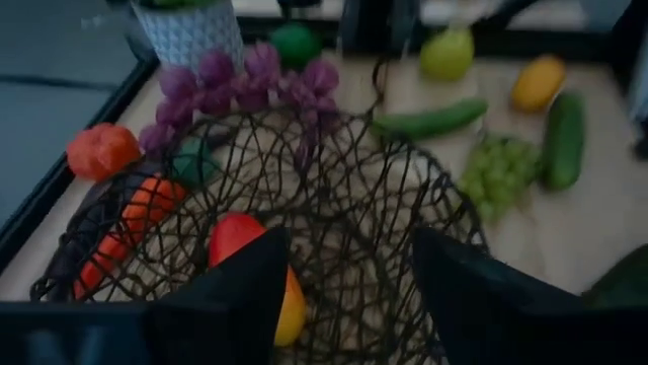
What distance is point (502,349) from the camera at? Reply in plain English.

6.3 centimetres.

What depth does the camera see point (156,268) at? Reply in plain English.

Roughly 33.5 centimetres from the viewpoint.

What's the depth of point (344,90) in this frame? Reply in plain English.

Depth: 50.4 centimetres.

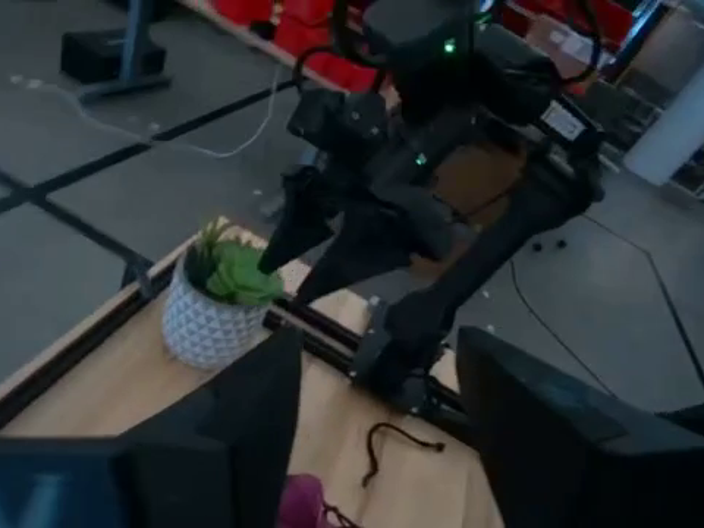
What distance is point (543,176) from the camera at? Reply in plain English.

57.1 centimetres.

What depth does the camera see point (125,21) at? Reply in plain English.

Roughly 348.4 centimetres from the viewpoint.

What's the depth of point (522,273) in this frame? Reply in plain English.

Depth: 314.9 centimetres.

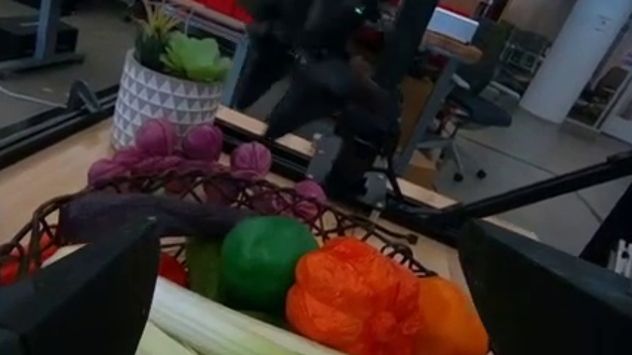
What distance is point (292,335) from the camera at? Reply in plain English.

25.0 centimetres.

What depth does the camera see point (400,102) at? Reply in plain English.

Roughly 67.2 centimetres from the viewpoint.

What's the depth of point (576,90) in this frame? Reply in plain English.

Depth: 541.1 centimetres.

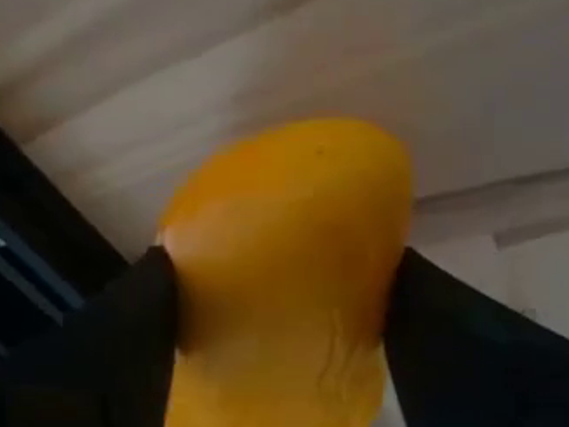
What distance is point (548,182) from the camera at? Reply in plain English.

11.6 centimetres.

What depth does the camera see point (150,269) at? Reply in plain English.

Roughly 9.2 centimetres from the viewpoint.

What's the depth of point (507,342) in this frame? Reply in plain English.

Depth: 7.3 centimetres.

